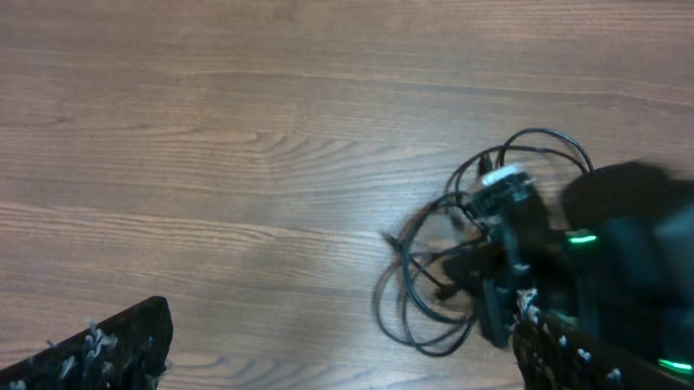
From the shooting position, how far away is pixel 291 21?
1.650 feet

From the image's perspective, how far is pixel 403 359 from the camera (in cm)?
42.4

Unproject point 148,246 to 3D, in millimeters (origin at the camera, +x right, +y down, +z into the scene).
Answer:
(-254, 65, 445)

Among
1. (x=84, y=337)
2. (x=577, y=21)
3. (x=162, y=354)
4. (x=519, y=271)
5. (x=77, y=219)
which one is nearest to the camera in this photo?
(x=84, y=337)

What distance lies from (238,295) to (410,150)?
289 mm

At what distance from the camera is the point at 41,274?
0.44 m

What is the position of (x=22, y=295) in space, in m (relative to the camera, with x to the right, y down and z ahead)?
(-0.404, 0.124, 0.433)

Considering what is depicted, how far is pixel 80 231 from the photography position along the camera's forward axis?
447 mm

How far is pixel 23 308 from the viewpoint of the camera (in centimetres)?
43.0

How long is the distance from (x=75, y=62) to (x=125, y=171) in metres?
0.18

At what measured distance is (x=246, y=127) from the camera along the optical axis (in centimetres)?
47.4

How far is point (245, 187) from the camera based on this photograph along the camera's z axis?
459 millimetres

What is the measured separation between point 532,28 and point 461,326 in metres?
0.43

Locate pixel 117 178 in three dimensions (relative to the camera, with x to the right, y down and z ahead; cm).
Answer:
(-30.3, -2.3, 46.0)

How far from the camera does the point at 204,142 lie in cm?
47.0

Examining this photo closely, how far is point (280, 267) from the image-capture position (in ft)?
1.45

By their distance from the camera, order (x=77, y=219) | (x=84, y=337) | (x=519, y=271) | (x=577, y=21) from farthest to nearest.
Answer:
(x=577, y=21) → (x=77, y=219) → (x=519, y=271) → (x=84, y=337)

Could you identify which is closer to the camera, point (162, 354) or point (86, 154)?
point (162, 354)

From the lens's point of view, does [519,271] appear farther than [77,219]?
No

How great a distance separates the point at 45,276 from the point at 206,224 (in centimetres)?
20.9

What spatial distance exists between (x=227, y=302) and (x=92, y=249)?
187mm

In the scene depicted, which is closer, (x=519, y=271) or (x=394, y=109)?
(x=519, y=271)

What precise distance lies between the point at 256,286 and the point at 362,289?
132 millimetres
